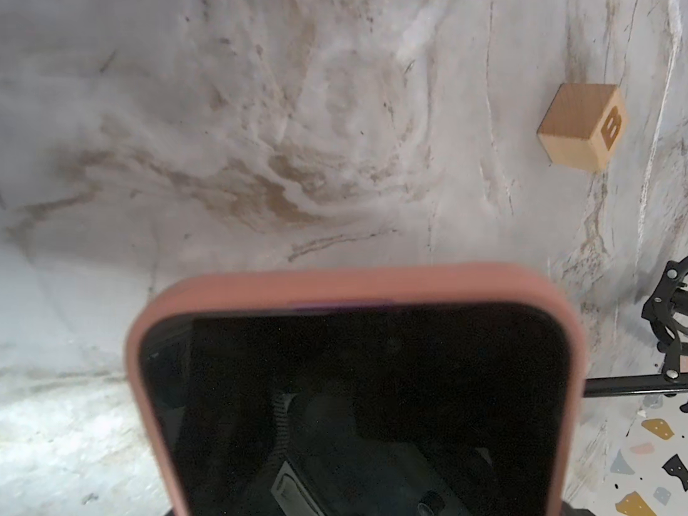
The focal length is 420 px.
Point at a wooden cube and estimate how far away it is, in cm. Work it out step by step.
Position in the image: (583, 124)
Edge pixels: (549, 106), (619, 141)
Size in the image = sqrt((619 - 549)^2 + (141 - 106)^2) = 78 px
Real size ≈ 4.0 cm
Distance from the camera = focal length * real size / size in the image = 420 * 4.0 / 78 = 21.5 cm
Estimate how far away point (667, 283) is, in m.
0.419
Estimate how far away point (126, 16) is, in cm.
10.4
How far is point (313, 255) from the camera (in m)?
0.162
